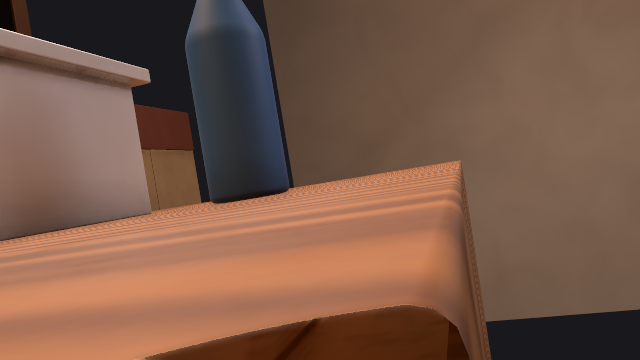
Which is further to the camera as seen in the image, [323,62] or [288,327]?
[323,62]

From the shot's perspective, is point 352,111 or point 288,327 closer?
point 288,327

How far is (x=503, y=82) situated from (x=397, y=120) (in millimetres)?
569

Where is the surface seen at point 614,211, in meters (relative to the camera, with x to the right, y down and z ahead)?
(1.441, 0.154, 2.470)

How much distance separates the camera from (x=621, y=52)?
243.3cm

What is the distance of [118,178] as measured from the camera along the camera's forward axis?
49.3 centimetres

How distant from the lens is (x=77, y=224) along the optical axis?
1.419 ft

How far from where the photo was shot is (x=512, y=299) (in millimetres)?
2615

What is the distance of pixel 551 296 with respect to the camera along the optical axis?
2.564 meters

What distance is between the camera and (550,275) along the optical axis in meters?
2.561

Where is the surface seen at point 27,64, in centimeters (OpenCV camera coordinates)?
(-23.7, -9.3, 40.8)

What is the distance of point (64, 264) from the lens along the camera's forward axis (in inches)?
2.52

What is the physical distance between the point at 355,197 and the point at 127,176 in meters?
0.440

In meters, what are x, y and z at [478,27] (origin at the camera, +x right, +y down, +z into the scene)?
(0.817, -0.786, 2.602)

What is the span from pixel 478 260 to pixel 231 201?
2466 mm

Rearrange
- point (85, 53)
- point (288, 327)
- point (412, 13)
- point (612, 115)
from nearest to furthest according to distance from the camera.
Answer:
point (288, 327), point (85, 53), point (612, 115), point (412, 13)

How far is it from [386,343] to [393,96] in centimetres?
264.8

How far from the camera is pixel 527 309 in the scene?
259.8 centimetres

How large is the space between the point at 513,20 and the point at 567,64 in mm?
345

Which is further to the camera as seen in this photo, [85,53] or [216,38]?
[85,53]

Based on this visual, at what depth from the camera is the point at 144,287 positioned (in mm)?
34

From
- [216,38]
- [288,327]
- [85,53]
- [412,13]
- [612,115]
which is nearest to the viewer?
[288,327]

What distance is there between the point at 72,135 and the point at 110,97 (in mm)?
73
